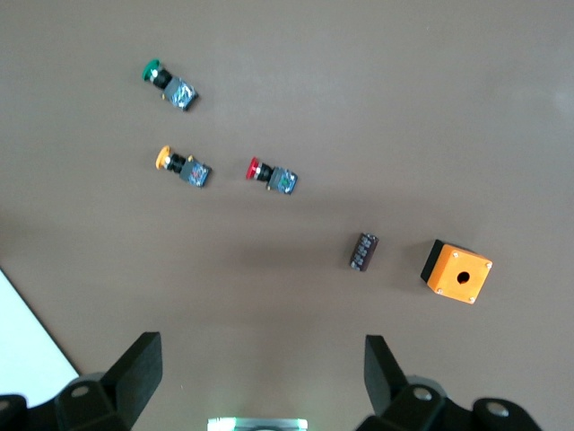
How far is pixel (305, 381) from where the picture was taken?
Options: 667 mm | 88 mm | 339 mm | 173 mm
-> 667 mm
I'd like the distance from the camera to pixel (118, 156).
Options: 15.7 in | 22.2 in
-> 22.2 in
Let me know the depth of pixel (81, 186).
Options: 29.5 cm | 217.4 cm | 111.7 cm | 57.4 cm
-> 57.4 cm
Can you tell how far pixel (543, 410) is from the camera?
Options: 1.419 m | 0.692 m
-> 0.692 m
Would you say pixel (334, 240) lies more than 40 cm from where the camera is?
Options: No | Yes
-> Yes
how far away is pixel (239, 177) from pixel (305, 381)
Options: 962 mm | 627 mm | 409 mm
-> 409 mm
